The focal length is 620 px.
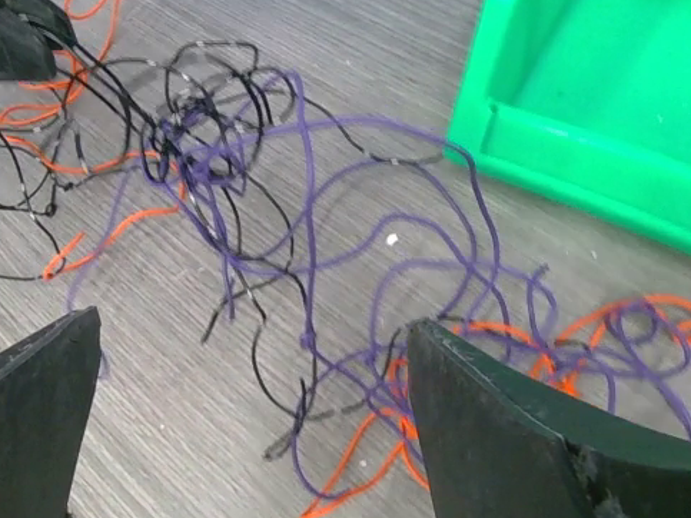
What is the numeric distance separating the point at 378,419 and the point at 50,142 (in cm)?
23.6

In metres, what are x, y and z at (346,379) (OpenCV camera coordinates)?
(0.000, 0.052, 0.268)

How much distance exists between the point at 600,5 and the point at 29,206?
302 millimetres

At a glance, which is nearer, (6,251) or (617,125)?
(617,125)

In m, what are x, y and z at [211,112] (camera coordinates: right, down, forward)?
(-0.070, -0.076, 0.315)

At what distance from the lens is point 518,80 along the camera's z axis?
0.914 ft

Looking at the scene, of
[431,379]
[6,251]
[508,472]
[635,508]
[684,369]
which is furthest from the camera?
[6,251]

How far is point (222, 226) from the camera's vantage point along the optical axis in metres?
0.298

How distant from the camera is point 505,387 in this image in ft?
0.336

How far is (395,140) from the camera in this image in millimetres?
296

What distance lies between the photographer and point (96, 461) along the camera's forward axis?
10.90 inches

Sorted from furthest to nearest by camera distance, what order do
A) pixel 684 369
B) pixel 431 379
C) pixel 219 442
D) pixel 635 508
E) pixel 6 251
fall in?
pixel 6 251
pixel 219 442
pixel 684 369
pixel 431 379
pixel 635 508

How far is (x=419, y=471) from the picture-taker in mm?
253

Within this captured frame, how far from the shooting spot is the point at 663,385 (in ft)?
0.813

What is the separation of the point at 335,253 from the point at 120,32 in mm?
191

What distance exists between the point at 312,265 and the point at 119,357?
10.5cm

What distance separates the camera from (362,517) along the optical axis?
25.2 cm

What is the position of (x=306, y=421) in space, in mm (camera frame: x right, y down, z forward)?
(-17, 70, 266)

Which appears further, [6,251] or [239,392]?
[6,251]

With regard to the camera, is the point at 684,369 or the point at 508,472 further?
the point at 684,369

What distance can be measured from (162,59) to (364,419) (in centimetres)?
22.2

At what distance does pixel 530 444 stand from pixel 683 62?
251 mm

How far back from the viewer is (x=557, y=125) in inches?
9.31
